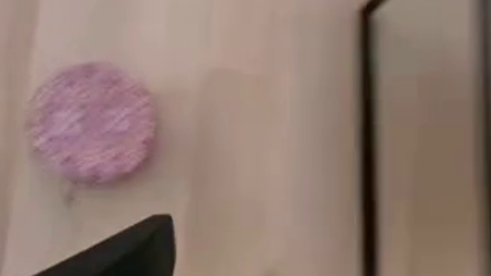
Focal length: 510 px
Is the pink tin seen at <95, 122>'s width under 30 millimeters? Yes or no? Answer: no
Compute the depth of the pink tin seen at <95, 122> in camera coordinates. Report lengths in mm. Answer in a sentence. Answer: The z-distance from the camera to the pink tin seen at <95, 122> is 254 millimeters.
